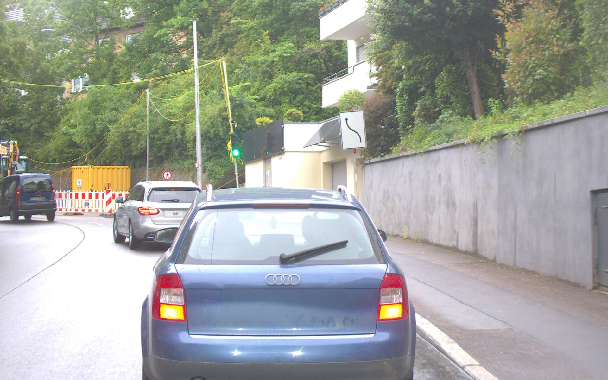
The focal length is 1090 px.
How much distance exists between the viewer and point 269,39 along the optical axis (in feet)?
165

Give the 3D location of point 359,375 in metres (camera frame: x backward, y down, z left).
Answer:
(-5.93, 1.03, -0.32)

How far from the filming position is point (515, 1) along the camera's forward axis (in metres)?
20.9

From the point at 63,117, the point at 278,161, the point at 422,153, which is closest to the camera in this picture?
the point at 422,153

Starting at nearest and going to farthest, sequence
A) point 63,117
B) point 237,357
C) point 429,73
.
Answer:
point 237,357 → point 429,73 → point 63,117

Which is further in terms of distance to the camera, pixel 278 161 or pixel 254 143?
pixel 254 143

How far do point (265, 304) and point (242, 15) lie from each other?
1965 inches

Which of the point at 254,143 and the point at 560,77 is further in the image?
the point at 254,143

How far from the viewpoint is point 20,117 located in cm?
6785

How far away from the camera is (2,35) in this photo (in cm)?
3452

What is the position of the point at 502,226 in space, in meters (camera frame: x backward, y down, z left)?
(-16.80, 0.62, -3.11)

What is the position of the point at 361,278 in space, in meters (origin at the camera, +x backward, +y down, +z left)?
(-6.08, 0.51, -0.34)

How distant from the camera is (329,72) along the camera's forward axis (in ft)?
164

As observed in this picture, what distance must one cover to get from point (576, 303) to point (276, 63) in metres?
39.0

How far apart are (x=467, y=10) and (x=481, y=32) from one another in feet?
2.95

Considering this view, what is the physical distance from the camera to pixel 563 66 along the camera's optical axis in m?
17.2

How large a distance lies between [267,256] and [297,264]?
0.18 meters

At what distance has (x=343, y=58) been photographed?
5000 centimetres

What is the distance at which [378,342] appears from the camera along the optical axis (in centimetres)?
609

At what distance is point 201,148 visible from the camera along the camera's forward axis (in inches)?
1946

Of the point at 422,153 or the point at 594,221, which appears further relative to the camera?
the point at 422,153

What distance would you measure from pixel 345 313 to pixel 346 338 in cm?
14

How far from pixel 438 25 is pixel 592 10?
545 centimetres
